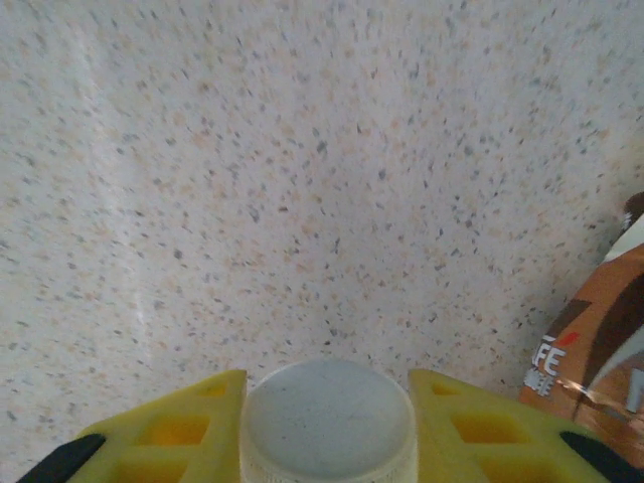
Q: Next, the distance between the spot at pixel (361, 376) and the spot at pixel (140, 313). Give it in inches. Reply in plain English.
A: From the spot at pixel (361, 376) to the spot at pixel (140, 313) it is 4.6 inches.
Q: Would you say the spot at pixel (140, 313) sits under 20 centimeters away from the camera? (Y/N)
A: Y
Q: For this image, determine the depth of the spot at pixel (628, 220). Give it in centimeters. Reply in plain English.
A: The spot at pixel (628, 220) is at a depth of 14.3 centimeters.
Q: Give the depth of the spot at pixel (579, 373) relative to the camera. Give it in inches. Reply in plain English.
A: In this image, the depth of the spot at pixel (579, 373) is roughly 4.9 inches.
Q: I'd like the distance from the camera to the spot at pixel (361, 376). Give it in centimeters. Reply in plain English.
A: Measured from the camera, the spot at pixel (361, 376) is 9.1 centimeters away.
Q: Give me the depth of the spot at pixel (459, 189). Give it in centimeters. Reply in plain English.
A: The estimated depth of the spot at pixel (459, 189) from the camera is 15.8 centimeters.
